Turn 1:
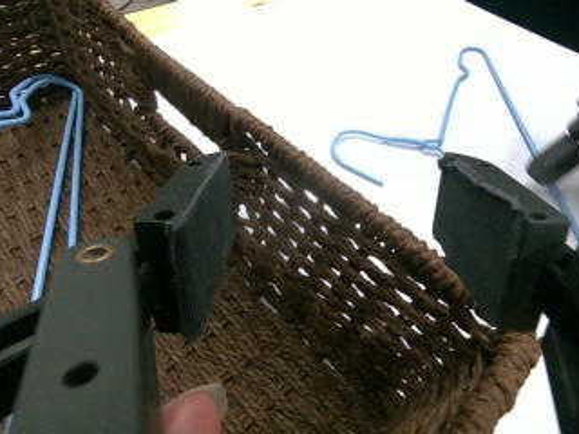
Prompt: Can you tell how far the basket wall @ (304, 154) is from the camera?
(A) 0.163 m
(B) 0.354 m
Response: A

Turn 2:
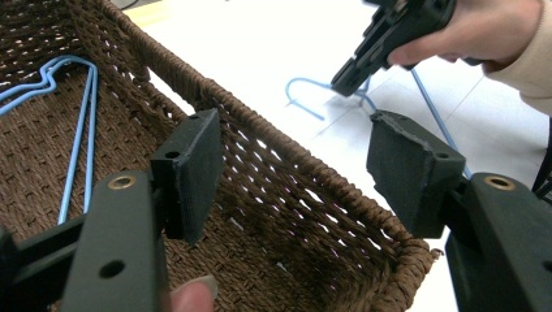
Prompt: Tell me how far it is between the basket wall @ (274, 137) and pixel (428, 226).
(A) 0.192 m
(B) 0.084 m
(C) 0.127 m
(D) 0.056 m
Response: B

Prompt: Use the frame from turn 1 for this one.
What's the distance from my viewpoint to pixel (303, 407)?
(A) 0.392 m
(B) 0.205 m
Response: B

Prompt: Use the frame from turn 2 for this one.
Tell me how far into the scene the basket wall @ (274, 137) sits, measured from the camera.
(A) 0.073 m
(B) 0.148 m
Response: B

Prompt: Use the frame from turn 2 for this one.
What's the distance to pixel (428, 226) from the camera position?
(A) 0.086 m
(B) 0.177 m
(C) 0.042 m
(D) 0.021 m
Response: A

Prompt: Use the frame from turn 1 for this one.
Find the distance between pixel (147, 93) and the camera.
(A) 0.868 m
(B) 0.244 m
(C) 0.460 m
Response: B

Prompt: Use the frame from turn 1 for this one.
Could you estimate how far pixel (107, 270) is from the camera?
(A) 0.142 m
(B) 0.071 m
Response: B

